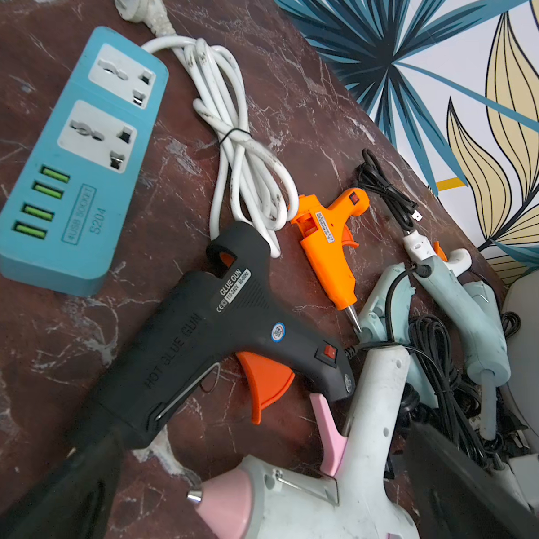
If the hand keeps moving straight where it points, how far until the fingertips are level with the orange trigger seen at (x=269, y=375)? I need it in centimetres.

roughly 9 cm

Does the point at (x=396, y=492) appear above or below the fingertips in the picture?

below

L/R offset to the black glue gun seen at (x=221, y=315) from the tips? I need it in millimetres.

25 mm to the left

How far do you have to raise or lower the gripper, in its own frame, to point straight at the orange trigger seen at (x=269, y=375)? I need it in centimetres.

6 cm down

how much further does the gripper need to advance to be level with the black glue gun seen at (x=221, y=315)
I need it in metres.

roughly 0.08 m

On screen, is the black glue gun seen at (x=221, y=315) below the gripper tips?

no

